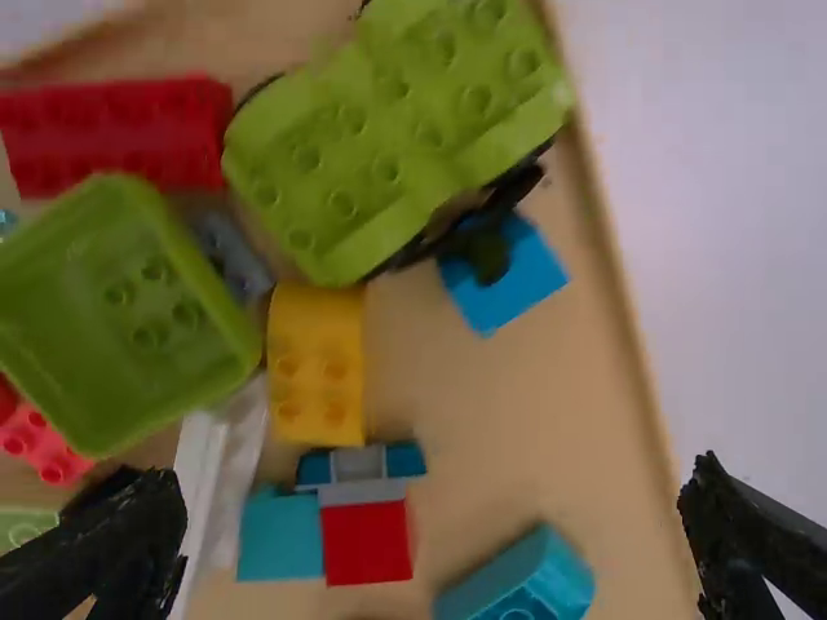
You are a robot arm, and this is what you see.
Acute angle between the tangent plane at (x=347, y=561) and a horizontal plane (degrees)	23
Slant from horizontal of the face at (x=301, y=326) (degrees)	22
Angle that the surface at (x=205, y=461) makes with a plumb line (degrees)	87
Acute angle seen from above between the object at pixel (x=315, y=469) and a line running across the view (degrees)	7
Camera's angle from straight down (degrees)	18
